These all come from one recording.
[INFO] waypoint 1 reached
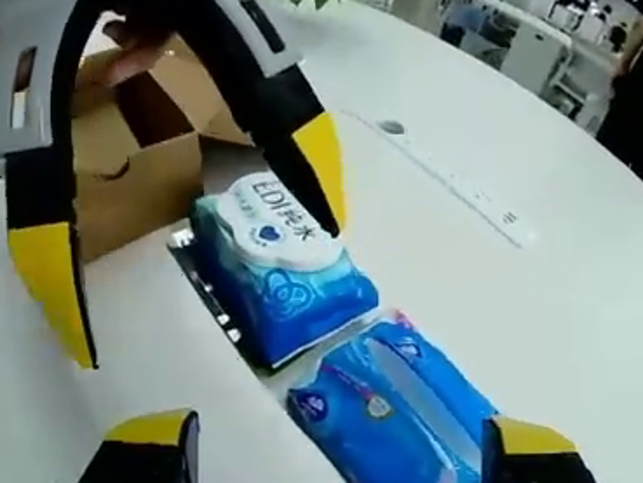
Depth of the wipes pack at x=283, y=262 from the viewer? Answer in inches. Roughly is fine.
Approx. 9 inches
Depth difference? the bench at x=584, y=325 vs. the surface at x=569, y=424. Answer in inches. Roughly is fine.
Approx. 3 inches
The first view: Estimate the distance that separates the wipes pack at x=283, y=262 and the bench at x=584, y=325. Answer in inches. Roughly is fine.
Approx. 13 inches
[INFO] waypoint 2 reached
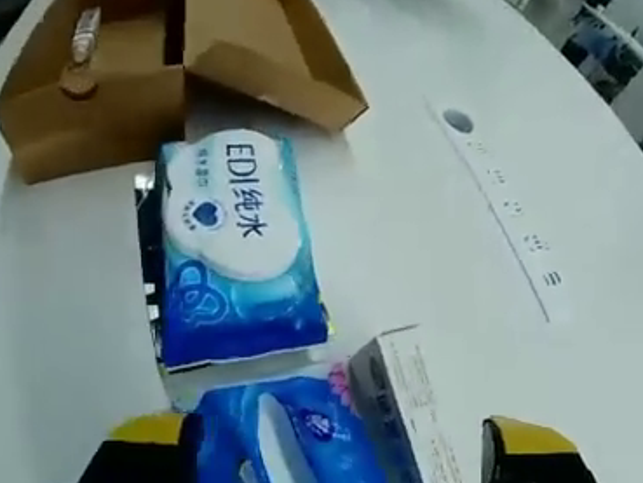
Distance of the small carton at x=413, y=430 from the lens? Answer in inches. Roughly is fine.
Approx. 7 inches
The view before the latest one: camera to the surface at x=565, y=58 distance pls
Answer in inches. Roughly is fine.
Approx. 88 inches
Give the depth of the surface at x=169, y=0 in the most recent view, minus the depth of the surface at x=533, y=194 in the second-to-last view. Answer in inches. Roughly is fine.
-3 inches
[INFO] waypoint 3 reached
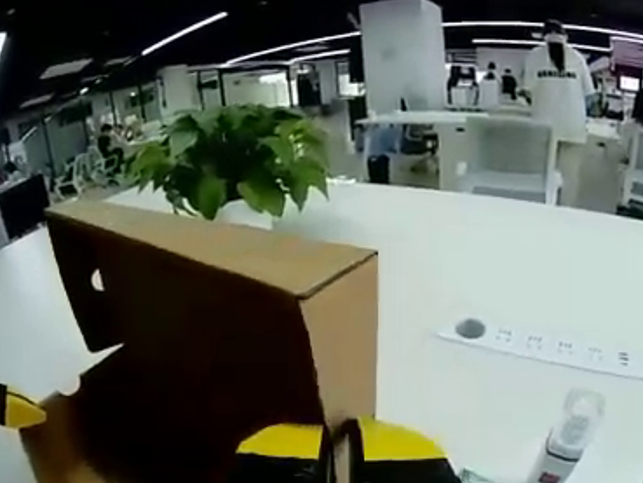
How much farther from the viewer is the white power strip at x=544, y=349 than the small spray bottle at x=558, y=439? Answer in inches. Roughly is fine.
Approx. 8 inches
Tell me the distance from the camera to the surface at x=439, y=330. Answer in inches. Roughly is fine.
Approx. 18 inches
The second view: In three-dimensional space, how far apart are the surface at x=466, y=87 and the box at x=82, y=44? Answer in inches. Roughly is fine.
Approx. 20 inches
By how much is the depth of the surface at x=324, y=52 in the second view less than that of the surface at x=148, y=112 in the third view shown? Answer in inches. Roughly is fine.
212 inches
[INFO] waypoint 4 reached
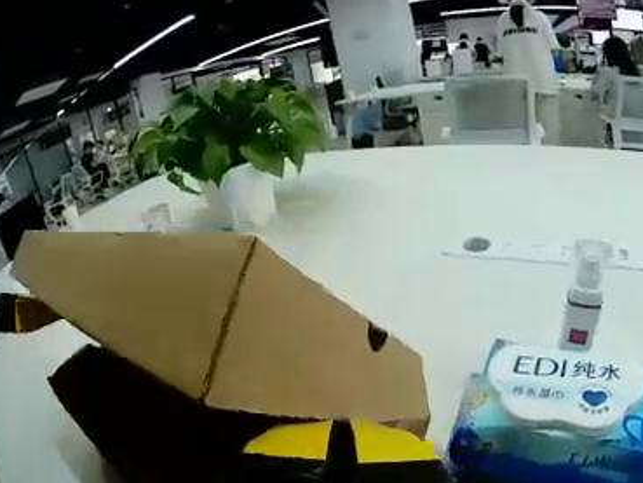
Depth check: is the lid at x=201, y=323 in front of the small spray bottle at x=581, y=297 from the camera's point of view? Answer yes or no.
Yes
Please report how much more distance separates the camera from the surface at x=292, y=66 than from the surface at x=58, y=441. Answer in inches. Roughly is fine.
Approx. 208 inches
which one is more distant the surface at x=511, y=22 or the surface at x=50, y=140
The surface at x=50, y=140
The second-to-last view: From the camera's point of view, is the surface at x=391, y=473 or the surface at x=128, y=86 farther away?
The surface at x=128, y=86
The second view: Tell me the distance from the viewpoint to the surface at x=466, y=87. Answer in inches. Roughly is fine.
Approx. 18 inches
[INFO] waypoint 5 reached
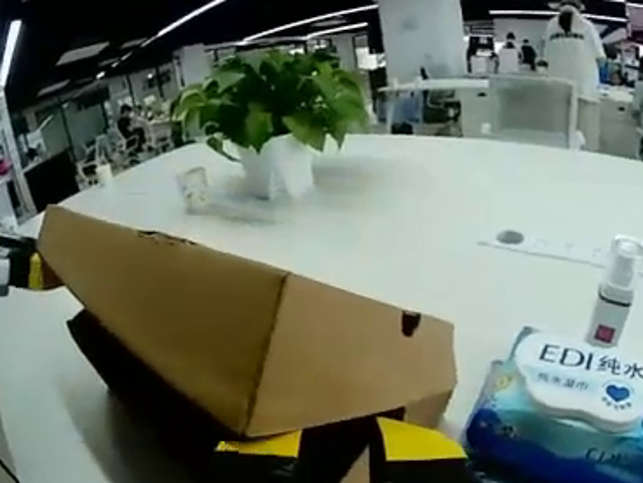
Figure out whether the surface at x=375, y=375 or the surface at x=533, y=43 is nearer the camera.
The surface at x=375, y=375
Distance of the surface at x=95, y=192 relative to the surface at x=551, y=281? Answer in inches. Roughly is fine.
Approx. 58 inches
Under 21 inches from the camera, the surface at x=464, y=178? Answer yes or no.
No
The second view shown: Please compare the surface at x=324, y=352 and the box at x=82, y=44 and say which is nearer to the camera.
The surface at x=324, y=352
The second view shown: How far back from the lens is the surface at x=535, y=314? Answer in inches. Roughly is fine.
Approx. 12 inches
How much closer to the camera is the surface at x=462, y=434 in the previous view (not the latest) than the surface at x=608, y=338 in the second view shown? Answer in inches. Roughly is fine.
4 inches
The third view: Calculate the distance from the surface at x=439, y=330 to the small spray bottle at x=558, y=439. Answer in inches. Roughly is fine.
Approx. 11 inches
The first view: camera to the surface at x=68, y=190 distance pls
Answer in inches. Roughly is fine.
Approx. 3 inches
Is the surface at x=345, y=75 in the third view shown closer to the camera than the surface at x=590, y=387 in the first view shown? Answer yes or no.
No
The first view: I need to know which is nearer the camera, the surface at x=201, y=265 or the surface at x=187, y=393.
The surface at x=187, y=393
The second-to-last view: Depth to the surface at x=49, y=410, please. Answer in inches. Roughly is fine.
Approx. 13 inches
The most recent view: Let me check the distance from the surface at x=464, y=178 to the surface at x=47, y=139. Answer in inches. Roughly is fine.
Approx. 275 inches
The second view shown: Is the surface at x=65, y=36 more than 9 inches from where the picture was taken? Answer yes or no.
Yes
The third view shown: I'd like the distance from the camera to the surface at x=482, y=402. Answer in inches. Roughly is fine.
Approx. 13 inches
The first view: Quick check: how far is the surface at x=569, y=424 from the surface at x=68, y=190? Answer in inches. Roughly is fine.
Approx. 15 inches
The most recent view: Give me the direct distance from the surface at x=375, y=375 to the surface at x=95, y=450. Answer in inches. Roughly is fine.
Approx. 11 inches
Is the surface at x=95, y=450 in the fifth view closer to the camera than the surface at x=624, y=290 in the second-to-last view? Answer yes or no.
Yes
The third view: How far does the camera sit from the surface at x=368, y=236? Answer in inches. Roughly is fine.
Approx. 30 inches
